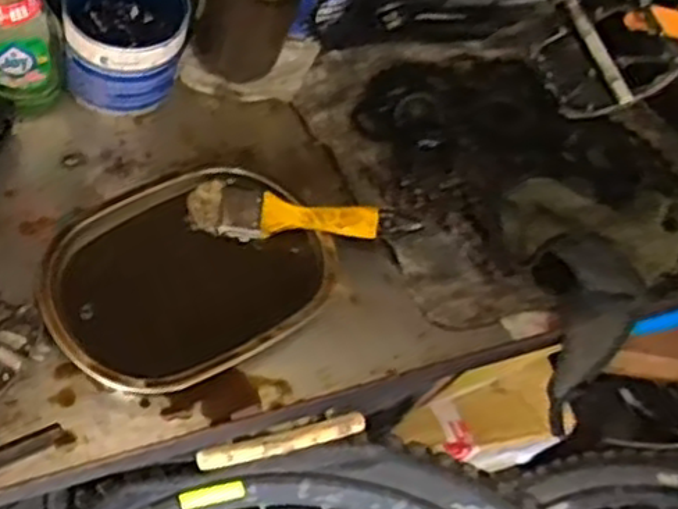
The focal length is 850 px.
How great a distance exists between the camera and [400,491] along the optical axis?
78.2cm

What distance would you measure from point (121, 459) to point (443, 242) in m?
0.306

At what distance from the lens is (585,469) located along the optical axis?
1201 mm

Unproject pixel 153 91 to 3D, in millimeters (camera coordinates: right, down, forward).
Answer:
(-152, -134, 677)

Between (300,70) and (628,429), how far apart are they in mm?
823

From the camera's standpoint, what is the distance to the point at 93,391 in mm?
573

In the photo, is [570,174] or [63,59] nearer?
[63,59]

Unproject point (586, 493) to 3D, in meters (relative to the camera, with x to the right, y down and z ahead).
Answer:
(0.288, 0.293, 1.215)

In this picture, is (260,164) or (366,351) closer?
(366,351)

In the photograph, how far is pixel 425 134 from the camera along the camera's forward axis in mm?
762

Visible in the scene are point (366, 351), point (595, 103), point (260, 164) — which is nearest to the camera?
point (366, 351)

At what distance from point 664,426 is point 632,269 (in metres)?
0.741

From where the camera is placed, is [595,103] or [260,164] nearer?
[260,164]

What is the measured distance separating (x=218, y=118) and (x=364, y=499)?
0.351 m

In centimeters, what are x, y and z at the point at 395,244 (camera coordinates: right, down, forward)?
(3.7, -1.0, 70.6)

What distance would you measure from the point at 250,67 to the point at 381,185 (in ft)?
0.489

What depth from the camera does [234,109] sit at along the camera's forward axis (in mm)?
732

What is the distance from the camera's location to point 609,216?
701mm

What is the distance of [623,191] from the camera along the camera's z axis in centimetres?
80.6

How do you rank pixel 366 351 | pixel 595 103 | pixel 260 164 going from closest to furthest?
1. pixel 366 351
2. pixel 260 164
3. pixel 595 103

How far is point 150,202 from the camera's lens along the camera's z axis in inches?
25.43

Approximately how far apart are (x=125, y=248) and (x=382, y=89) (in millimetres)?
444

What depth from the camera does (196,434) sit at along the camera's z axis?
573 mm
